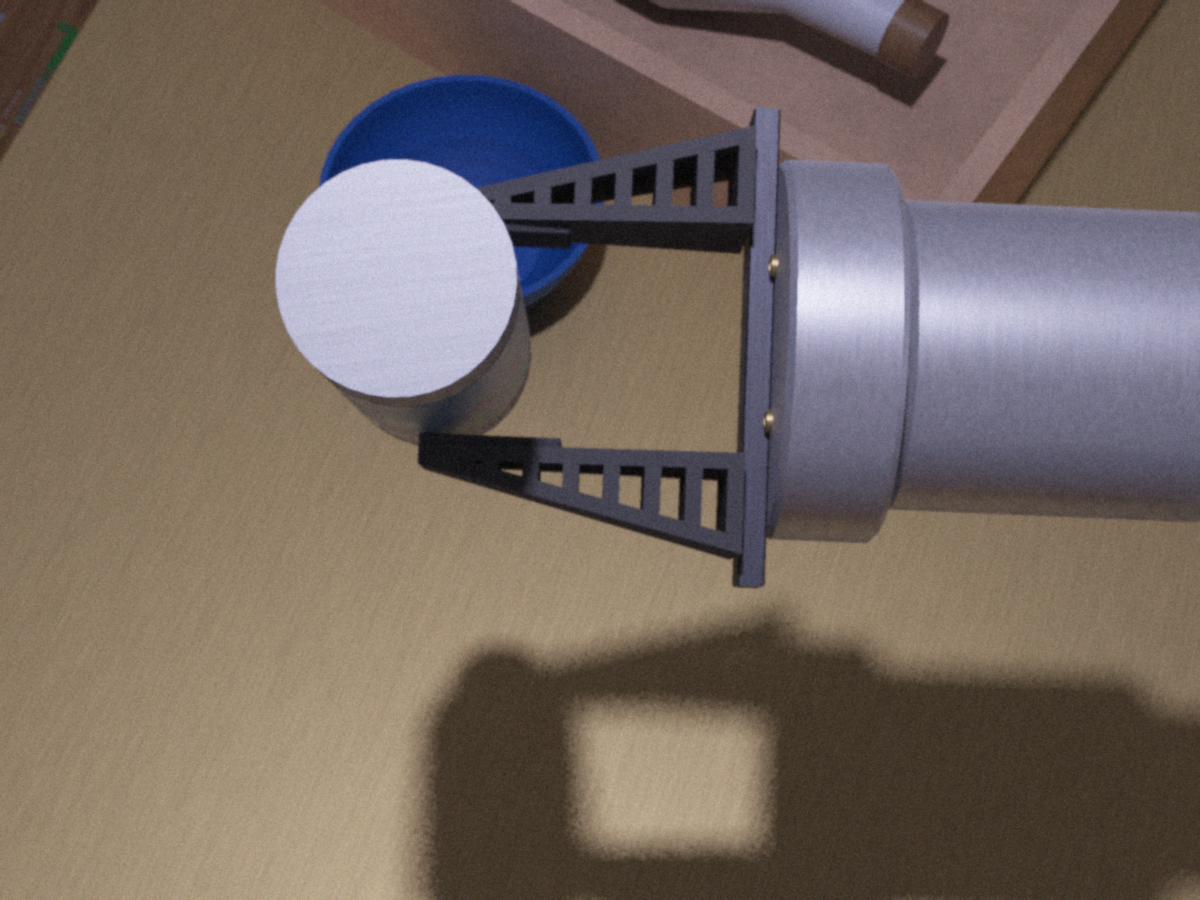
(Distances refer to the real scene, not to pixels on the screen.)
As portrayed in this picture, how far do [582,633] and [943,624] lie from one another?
0.451 feet

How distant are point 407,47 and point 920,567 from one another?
327 millimetres

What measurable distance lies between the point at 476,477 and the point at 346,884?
1.023 ft

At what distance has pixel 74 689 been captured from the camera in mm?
706

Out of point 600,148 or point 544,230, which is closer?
point 544,230

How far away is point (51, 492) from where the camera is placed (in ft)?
2.442

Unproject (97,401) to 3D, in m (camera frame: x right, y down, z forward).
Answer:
(-0.203, -0.020, 0.763)

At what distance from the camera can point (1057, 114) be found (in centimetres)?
78.0

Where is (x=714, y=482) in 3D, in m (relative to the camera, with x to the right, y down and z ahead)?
(0.045, 0.013, 0.747)

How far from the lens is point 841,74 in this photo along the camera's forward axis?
83.6 centimetres

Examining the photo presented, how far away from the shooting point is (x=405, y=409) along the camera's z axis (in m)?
0.367

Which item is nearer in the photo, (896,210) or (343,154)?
(896,210)

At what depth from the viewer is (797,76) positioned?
32.91 inches

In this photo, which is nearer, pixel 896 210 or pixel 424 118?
pixel 896 210

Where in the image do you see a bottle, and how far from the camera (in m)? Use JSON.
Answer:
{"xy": [407, 299], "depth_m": 0.350}

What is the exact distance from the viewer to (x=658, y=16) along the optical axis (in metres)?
0.851

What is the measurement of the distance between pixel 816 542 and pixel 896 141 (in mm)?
195

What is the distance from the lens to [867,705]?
70.4cm
